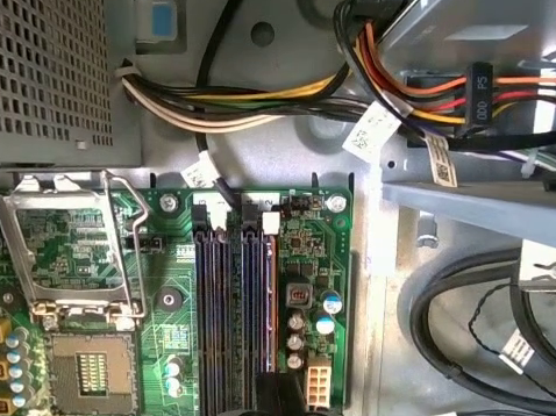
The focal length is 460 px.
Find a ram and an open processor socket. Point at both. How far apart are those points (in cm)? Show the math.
Ram: at (272, 315), depth ≈ 19.5 cm
Open processor socket: at (93, 374), depth ≈ 21.6 cm
Gap across the image ≈ 8.8 cm
Depth gap = 21.6 − 19.5 = 2.1 cm
Total distance = √(gap across the image² + depth gap²) = √(8.8² + 2.1²) = 9.0 cm
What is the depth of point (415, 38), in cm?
13.4
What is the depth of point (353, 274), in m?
0.211
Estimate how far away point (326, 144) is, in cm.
20.1
